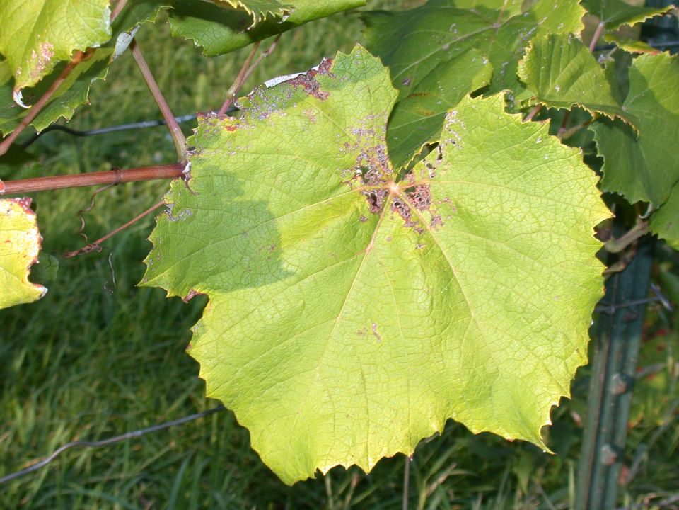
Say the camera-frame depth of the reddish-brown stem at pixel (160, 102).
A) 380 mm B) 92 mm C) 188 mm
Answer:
A)
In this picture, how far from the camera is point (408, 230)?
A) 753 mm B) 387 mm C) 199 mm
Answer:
B)
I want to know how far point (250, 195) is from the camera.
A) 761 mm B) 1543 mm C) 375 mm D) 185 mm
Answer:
C)
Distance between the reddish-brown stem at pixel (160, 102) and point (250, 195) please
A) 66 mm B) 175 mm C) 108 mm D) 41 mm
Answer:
D)
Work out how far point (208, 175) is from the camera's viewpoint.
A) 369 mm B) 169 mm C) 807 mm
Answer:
A)
